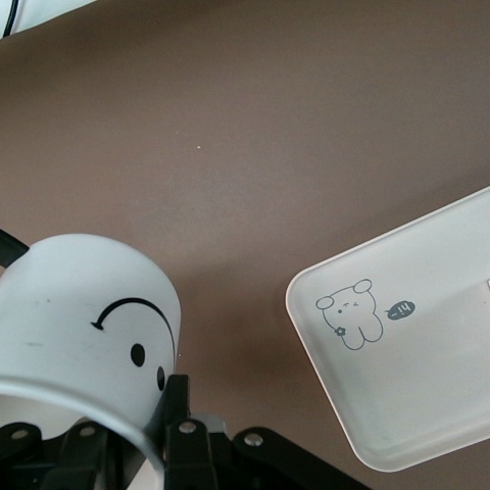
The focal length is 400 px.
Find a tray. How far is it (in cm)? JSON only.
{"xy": [428, 368], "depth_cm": 39.1}
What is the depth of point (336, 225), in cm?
40.4
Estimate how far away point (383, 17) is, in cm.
39.6
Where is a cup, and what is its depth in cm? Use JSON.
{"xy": [61, 317], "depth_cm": 13.0}
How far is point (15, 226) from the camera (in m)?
0.451
